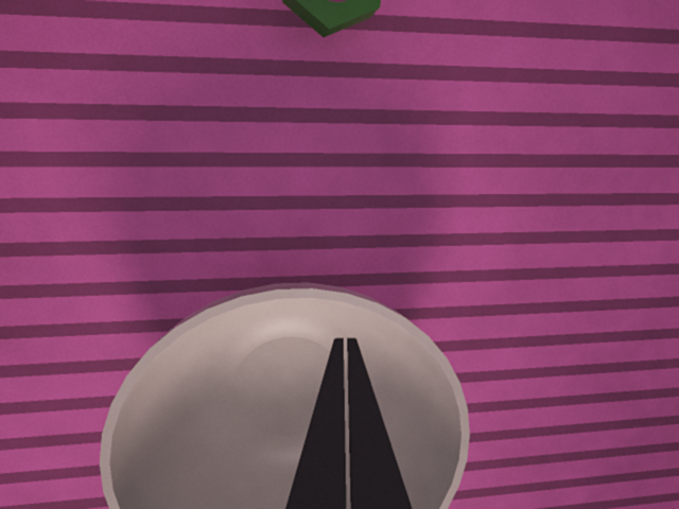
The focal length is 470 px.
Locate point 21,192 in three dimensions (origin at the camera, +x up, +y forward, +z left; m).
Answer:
(0.023, 0.171, 0.115)

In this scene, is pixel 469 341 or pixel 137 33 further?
pixel 469 341

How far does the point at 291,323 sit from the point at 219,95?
0.093m

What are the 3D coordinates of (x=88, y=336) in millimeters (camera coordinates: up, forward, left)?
(-33, 189, 100)

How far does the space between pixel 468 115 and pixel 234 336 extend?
12.9 centimetres

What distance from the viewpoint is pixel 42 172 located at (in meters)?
0.171

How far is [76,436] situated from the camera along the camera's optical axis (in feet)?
0.655

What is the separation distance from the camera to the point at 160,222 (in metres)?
0.181

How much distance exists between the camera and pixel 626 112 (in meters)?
0.198

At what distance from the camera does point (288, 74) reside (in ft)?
0.572

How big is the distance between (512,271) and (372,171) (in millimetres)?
79

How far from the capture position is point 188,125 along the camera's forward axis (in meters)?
0.174

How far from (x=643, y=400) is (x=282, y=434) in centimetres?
18.2

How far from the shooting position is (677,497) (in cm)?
26.2

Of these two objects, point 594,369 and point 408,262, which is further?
point 594,369

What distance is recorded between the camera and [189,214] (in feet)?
0.598

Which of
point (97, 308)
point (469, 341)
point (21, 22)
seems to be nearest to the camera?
point (21, 22)

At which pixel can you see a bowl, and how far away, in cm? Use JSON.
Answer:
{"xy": [261, 400], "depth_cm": 20.3}
